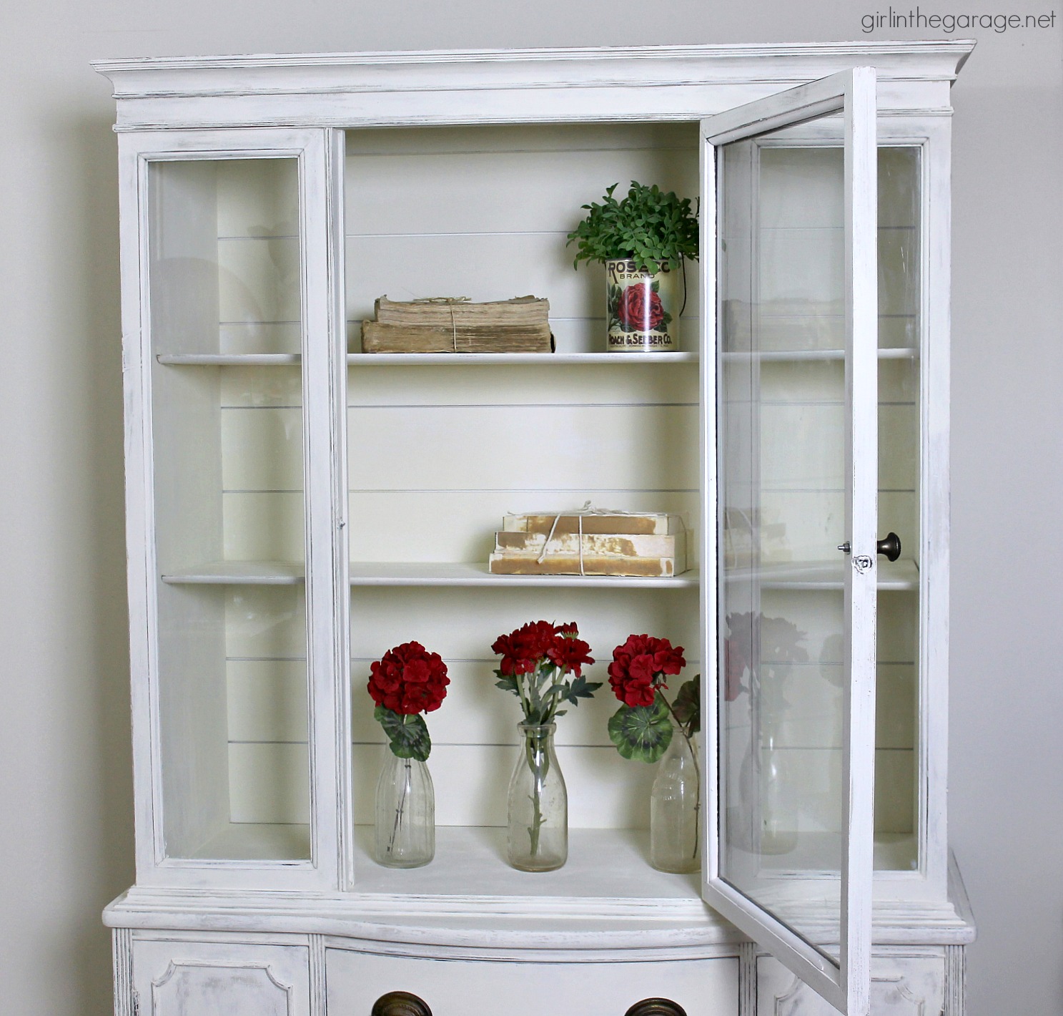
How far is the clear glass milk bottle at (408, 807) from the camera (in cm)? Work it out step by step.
Endpoints: (388, 747), (388, 866)
Real size ≈ 21.7 cm
Size in the image = 866 - 747 = 119 px
Focal length ≈ 1000 px
Depth = focal length × real size / size in the image = 1000 × 21.7 / 119 = 182.4 cm
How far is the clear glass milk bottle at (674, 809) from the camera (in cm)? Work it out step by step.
Endpoints: (674, 726), (674, 873)
Real size ≈ 26.4 cm
Size in the image = 873 - 726 = 147 px
Depth = focal length × real size / size in the image = 1000 × 26.4 / 147 = 179.6 cm
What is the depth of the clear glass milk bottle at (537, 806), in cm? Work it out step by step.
Endpoints: (537, 725), (537, 872)
Real size ≈ 26.6 cm
Size in the image = 872 - 725 = 147 px
Depth = focal length × real size / size in the image = 1000 × 26.6 / 147 = 181.0 cm
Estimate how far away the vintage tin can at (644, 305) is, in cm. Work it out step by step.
Endpoints: (630, 259), (630, 351)
Real size ≈ 16.3 cm
Size in the image = 351 - 259 = 92 px
Depth = focal length × real size / size in the image = 1000 × 16.3 / 92 = 177.2 cm
